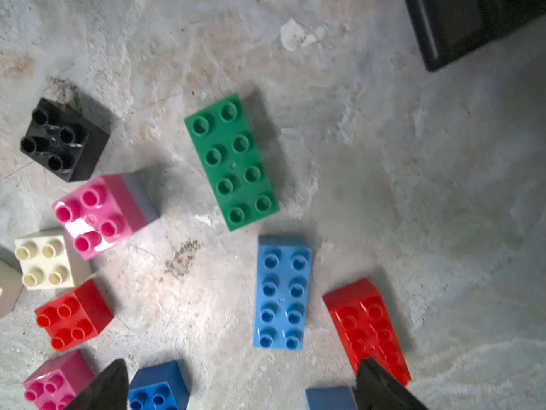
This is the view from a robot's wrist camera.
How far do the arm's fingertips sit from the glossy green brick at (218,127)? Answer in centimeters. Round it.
11
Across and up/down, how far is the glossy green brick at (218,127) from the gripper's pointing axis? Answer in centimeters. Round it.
left: 1, then up: 7
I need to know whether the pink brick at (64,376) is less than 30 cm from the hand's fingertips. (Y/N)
Y
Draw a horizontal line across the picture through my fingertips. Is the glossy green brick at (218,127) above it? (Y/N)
Y
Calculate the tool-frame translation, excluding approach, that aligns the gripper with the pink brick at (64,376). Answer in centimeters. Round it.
left: 12, then down: 8
